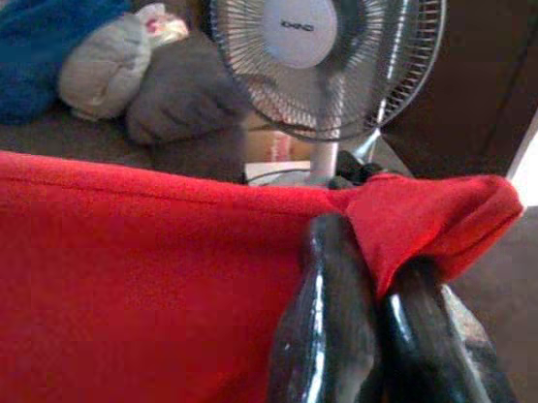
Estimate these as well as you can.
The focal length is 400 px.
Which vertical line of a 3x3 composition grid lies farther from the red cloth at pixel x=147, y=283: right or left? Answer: right
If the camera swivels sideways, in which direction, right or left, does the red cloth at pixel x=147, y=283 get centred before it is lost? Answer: left
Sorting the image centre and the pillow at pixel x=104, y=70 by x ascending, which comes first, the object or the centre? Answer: the object
